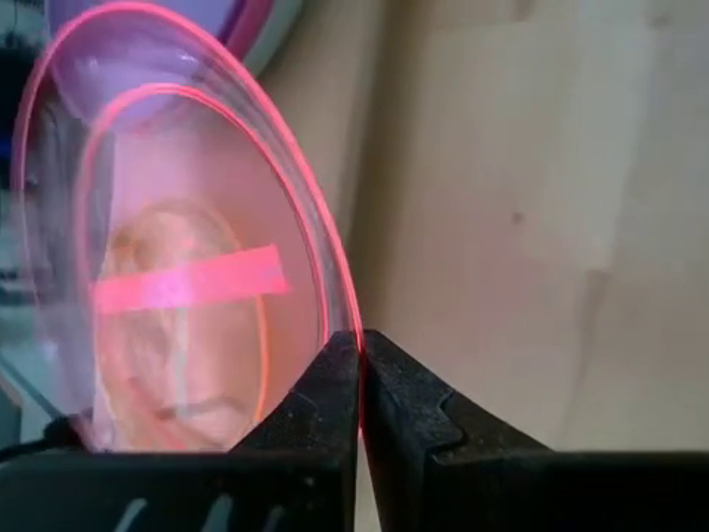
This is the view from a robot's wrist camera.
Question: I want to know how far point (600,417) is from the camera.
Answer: 18.5 cm.

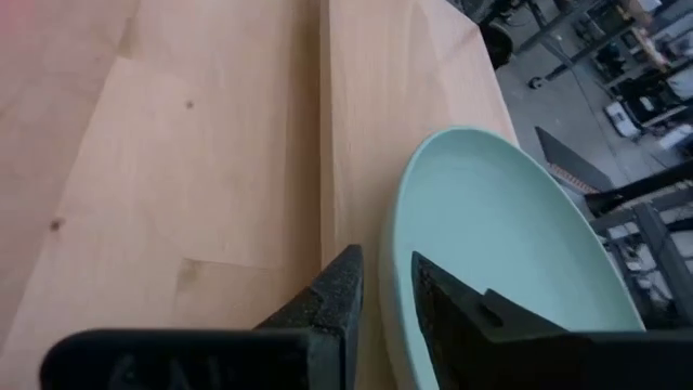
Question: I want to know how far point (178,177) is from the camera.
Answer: 16.0 cm.

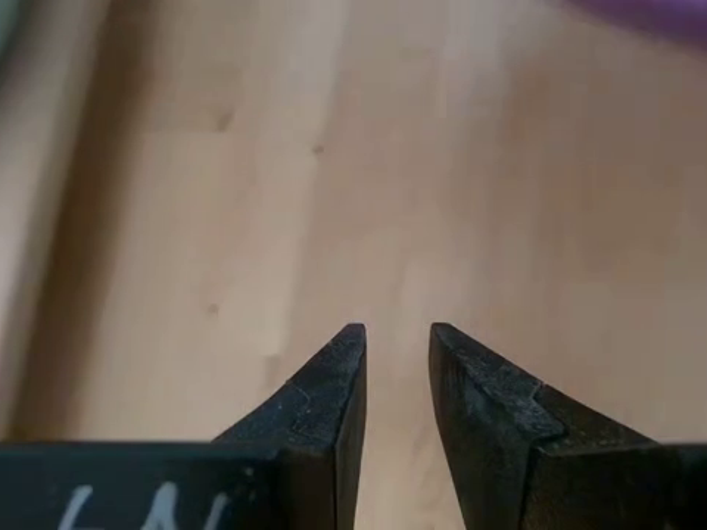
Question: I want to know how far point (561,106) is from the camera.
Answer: 18.8 cm.

